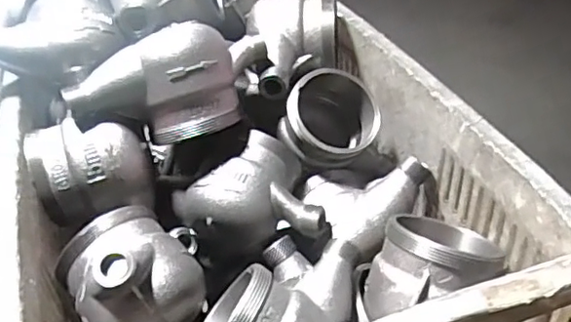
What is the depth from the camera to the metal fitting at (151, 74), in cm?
43.9
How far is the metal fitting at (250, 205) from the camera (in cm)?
45.7
